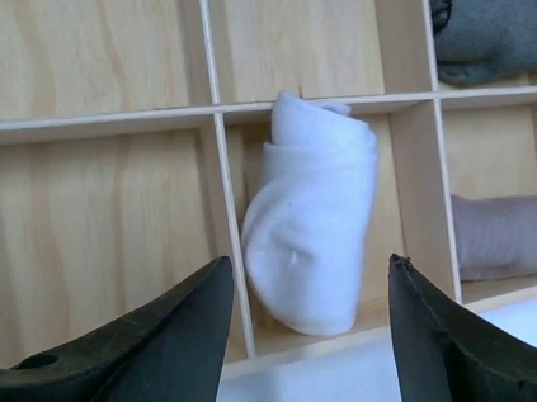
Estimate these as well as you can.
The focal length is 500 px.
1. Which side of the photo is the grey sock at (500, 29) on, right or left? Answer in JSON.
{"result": "right"}
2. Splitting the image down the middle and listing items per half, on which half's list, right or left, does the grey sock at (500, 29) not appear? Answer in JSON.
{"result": "left"}
